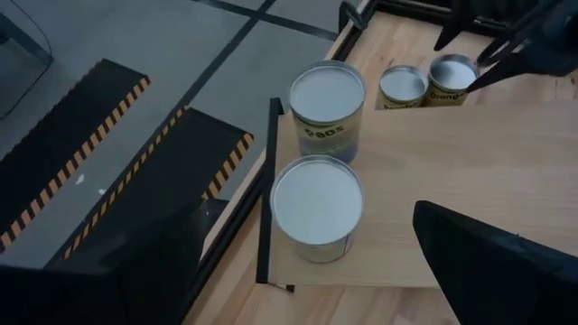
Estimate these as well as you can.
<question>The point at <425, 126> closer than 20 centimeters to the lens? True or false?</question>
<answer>False</answer>
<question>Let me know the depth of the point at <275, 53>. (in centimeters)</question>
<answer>Around 181.3 centimeters</answer>
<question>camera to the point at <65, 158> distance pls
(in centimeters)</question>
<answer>Around 164.4 centimeters</answer>
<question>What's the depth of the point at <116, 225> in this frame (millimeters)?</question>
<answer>Around 1416 millimeters</answer>
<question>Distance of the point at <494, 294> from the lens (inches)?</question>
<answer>Around 2.8 inches</answer>
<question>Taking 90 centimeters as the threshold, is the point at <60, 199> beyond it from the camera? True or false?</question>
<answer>True</answer>
